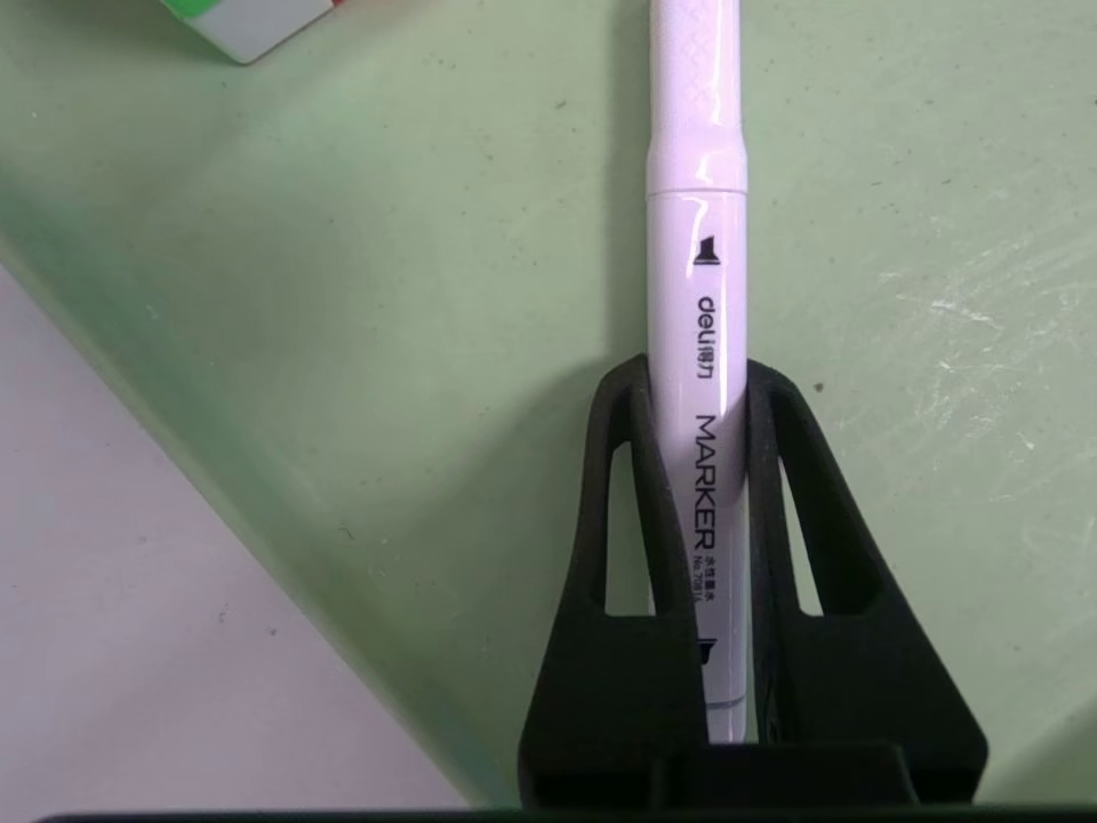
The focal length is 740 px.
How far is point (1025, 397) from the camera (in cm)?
13.2
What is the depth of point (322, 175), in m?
0.124
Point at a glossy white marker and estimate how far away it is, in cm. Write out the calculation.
Position in the image: (698, 152)
Endpoints: (650, 371), (745, 371)
Apparent span = 745 - 650 = 95 px
True span ≈ 1.4 cm
Distance from the camera = focal length · true span / apparent span = 740 · 1.4 / 95 = 10.9 cm
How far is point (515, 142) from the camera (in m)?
0.125
